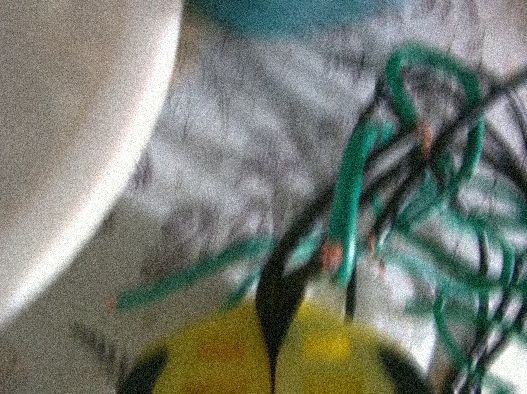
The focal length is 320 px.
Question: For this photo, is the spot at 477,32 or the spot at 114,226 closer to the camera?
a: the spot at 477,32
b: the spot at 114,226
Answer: b

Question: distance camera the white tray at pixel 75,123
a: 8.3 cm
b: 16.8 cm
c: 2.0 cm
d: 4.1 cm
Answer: a

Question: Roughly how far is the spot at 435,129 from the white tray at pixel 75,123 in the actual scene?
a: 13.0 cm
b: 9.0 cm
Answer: a

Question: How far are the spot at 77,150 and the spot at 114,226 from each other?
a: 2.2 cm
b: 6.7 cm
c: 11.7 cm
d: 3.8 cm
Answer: a

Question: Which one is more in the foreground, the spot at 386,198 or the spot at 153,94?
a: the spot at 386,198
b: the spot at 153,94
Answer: b

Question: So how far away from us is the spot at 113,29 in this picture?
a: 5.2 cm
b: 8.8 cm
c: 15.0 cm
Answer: b

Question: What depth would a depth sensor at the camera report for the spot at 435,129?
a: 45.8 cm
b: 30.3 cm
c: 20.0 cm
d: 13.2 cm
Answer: d

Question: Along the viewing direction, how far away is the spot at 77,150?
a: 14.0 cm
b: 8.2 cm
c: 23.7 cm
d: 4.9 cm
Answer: b

